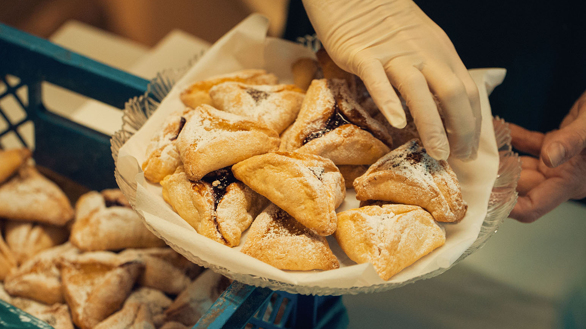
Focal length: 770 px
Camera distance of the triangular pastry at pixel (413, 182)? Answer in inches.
21.3 inches, roughly.
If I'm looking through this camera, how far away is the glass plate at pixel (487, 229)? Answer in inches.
22.1 inches.
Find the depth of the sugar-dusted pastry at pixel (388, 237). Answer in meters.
0.514 meters.
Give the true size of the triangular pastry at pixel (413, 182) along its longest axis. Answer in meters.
About 0.074 meters, I think.
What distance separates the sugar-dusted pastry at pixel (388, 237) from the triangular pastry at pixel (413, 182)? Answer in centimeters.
Looks like 5.1 centimeters.
